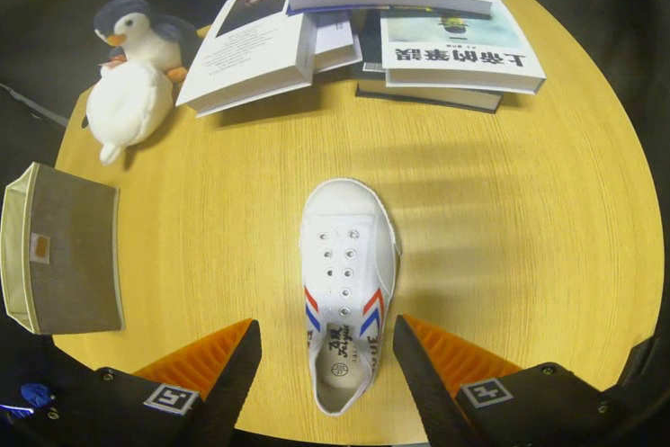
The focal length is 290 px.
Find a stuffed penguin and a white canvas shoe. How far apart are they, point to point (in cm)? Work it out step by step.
Stuffed penguin: at (149, 44), depth: about 33.6 cm
White canvas shoe: at (346, 286), depth: about 23.2 cm
Difference across the image: about 47.7 cm
Depth difference = 33.6 - 23.2 = 10.4 cm
Distance = sqrt(difference across the image^2 + depth difference^2) = sqrt(47.7^2 + 10.4^2) = 48.8 cm
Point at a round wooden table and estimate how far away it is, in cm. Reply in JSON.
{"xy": [515, 231], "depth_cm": 24.6}
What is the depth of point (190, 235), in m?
0.351
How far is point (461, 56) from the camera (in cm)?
22.7
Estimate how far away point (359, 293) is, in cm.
22.8
